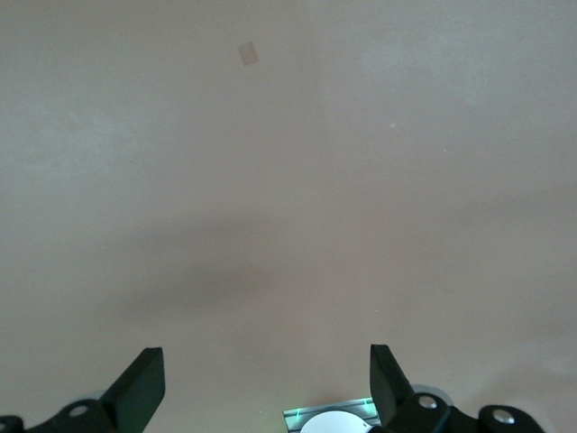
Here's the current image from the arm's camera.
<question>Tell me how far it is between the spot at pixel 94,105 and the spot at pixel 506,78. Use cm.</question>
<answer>about 63.3cm</answer>
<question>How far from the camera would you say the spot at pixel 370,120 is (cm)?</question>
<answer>about 53.9cm</answer>
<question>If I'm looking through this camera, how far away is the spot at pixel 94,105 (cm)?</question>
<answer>about 54.4cm</answer>
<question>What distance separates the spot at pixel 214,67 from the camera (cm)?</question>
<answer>about 52.6cm</answer>
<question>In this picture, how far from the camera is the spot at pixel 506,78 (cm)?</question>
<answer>about 51.8cm</answer>
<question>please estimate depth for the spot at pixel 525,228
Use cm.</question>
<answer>about 57.4cm</answer>
